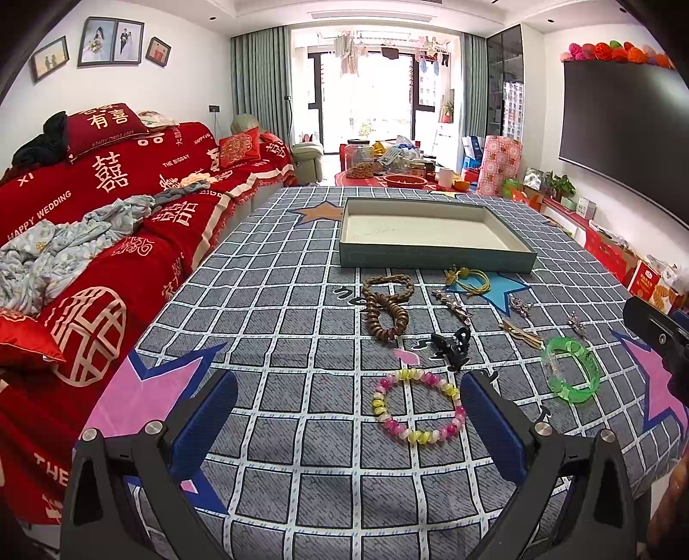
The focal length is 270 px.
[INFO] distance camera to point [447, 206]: 0.49 m.
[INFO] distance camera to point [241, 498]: 0.12 m.
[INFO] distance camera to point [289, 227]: 0.47 m.
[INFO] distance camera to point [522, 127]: 1.93 m.
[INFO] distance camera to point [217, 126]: 2.38 m.
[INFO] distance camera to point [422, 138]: 4.19 m.
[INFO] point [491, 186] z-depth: 2.34 m.
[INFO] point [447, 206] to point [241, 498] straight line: 0.54 m.
